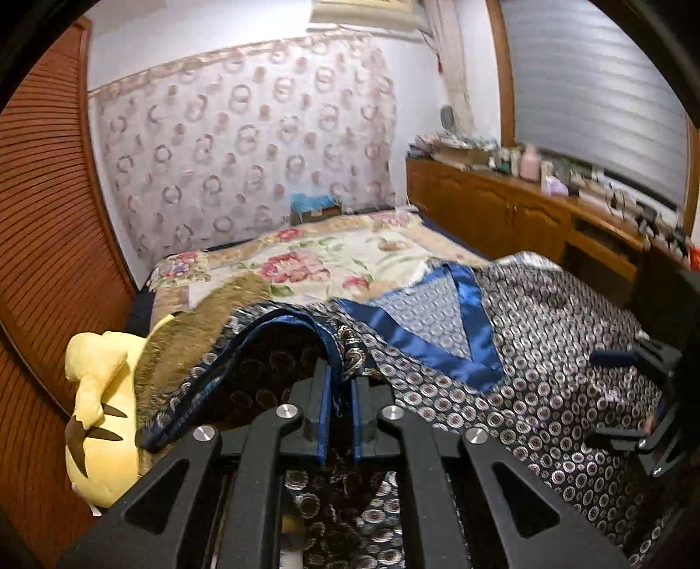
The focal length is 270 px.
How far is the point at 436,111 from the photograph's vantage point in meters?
1.953

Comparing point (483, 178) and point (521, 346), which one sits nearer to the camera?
point (521, 346)

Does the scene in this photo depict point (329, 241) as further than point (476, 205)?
No

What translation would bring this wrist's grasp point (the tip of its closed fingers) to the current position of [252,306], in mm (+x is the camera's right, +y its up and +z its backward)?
(-99, 22, -155)

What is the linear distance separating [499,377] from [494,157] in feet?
6.191

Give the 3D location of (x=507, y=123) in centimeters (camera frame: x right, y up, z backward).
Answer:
(121.7, 126.7, -142.8)

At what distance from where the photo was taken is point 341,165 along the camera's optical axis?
1.949 metres

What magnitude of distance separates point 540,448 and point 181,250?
2232 millimetres

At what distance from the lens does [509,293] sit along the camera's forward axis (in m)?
0.385

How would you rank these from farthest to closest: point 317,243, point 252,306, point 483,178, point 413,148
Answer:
point 413,148
point 483,178
point 317,243
point 252,306

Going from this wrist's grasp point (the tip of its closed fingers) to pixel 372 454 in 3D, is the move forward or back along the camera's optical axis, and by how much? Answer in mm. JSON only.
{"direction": "back", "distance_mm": 70}

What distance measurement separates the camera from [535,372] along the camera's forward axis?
25.4 cm

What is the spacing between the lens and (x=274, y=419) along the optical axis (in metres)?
0.072

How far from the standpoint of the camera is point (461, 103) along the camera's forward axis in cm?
162.0

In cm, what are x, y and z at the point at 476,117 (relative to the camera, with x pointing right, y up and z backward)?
(108.0, 144.1, -164.9)

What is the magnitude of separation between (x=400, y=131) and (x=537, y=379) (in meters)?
2.297

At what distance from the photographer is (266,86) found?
1453mm

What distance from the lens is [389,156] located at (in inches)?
79.74

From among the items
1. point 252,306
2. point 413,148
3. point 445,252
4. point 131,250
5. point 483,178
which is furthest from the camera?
point 413,148

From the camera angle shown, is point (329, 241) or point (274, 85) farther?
point (274, 85)

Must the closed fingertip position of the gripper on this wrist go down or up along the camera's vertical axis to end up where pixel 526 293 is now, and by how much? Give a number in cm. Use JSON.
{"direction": "up", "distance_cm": 3.7}

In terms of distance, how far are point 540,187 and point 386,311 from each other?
154.2cm

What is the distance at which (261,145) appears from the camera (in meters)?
1.683

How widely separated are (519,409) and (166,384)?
0.379 m

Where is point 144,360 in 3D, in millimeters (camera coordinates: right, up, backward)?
(-249, -83, -265)

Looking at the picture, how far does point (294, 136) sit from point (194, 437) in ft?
6.848

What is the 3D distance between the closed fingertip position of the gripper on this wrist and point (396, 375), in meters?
0.178
